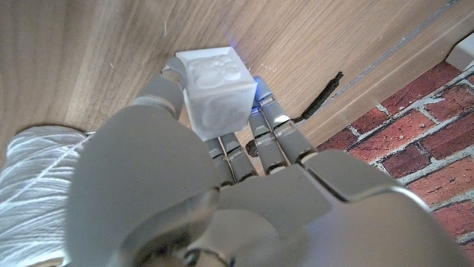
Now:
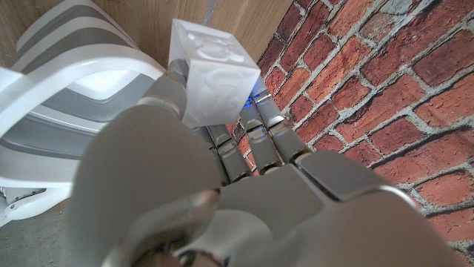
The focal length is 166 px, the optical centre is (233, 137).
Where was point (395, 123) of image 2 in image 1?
out of view
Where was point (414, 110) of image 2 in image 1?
out of view
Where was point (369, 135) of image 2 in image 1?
out of view
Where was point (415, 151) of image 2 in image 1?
out of view
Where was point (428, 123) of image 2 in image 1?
out of view
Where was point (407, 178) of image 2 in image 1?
out of view
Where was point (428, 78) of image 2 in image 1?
out of view
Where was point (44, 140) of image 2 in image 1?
out of view
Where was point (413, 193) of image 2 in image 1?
out of view
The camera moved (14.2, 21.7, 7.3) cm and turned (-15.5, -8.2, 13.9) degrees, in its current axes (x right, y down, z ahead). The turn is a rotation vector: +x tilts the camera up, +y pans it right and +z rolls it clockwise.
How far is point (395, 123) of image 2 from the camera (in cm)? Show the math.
In image 1: out of view, so can't triangulate
Depth ≈ 38.4 cm
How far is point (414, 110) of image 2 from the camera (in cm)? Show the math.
In image 1: out of view, so can't triangulate
Depth ≈ 35.7 cm
